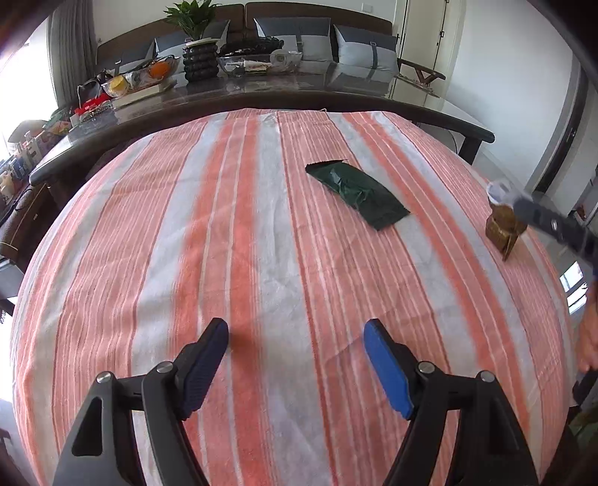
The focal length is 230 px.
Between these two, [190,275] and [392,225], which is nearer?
[190,275]

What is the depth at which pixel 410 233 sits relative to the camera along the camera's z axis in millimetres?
171

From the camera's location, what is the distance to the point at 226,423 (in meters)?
0.090

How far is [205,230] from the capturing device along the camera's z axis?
0.161 meters

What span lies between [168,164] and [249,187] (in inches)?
4.53

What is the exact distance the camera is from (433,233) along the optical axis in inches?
6.88

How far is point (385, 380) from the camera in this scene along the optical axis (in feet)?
0.271

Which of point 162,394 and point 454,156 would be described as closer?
point 162,394

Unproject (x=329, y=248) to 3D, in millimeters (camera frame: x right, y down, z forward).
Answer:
(24, -7, 156)

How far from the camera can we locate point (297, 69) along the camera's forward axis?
47.7 centimetres

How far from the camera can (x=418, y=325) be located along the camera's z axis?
12.5cm

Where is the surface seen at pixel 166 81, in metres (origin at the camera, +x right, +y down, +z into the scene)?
(-0.350, -0.484, 0.412)

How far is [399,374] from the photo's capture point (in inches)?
2.78

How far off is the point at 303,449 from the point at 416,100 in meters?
0.669

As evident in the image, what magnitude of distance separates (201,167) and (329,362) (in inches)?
8.41

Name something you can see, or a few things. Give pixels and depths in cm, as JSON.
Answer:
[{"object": "dark green wrapper", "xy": [357, 194], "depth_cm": 17.7}, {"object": "striped pink-and-white cloth", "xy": [232, 232], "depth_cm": 16.1}]

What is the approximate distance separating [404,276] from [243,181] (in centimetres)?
15.7

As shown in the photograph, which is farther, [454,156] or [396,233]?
[454,156]
